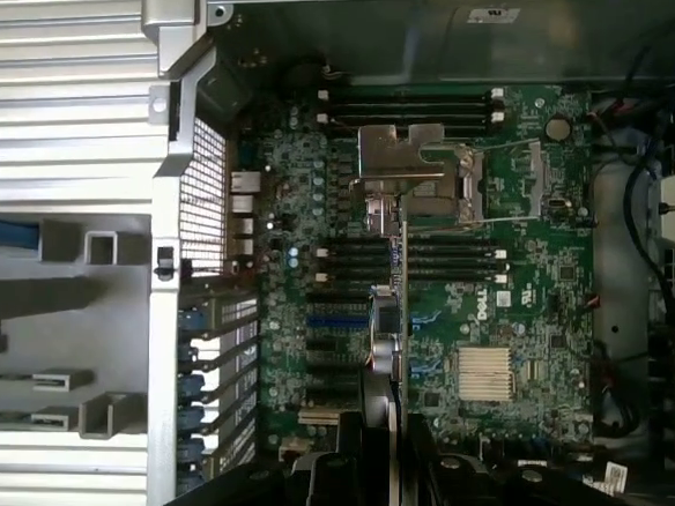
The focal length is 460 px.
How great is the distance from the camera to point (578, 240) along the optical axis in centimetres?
38.1

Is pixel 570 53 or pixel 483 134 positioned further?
pixel 483 134

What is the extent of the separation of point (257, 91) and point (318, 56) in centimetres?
7.2

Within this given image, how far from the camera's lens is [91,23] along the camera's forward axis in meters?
0.45

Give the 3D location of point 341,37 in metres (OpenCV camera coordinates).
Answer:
(0.003, -0.151, 0.318)

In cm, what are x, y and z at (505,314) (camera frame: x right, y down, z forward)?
(14.4, 5.3, 38.5)

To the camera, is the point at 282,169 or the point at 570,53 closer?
the point at 570,53

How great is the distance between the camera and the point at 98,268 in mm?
439

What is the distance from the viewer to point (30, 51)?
1.502ft

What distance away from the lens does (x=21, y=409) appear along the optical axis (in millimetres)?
439

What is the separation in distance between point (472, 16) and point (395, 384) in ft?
0.82

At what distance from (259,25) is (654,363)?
400 millimetres

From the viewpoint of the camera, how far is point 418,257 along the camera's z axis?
39.2 centimetres

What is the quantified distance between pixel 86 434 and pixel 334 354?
0.742ft

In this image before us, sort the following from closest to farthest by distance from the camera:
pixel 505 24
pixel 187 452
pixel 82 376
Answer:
pixel 187 452 → pixel 505 24 → pixel 82 376

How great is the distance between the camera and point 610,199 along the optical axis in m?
0.38

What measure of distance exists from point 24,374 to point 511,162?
495 millimetres

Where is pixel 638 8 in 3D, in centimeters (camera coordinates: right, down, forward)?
(18.4, -15.0, 27.2)

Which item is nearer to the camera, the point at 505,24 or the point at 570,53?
the point at 505,24

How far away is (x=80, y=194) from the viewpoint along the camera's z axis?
450 millimetres

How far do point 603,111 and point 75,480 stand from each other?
1.937ft

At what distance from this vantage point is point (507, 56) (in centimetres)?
34.3

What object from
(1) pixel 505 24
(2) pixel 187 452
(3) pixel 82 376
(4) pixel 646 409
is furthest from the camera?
(3) pixel 82 376
